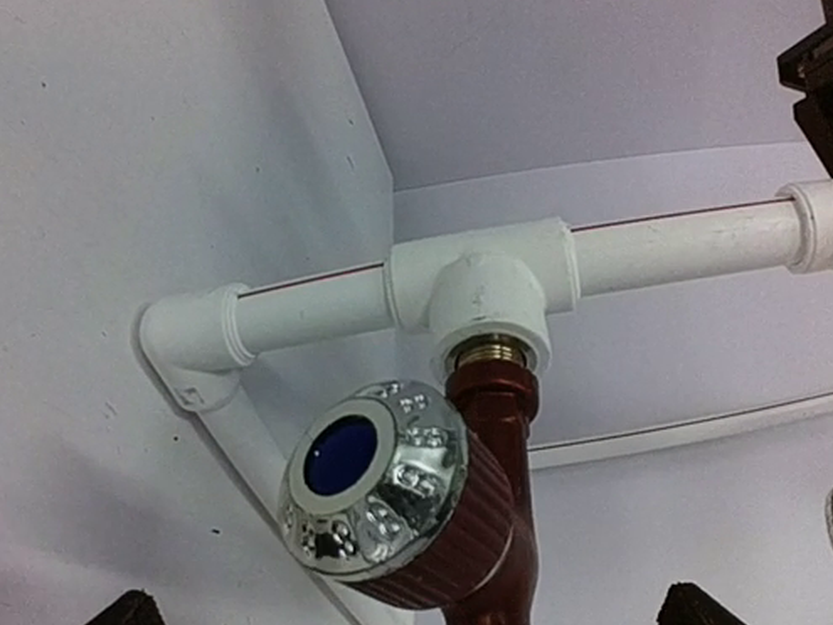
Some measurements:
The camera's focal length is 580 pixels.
With only the camera's flash lighting them and equally reflective surfaces, which should I tell someone will look dimmer, the lowest white tee at <483, 292> or the faucet at <475, 536>?
the lowest white tee
If the faucet at <475, 536> were put where the lowest white tee at <483, 292> is and the lowest white tee at <483, 292> where the faucet at <475, 536> is, would the lowest white tee at <483, 292> be moving away from the camera?
no
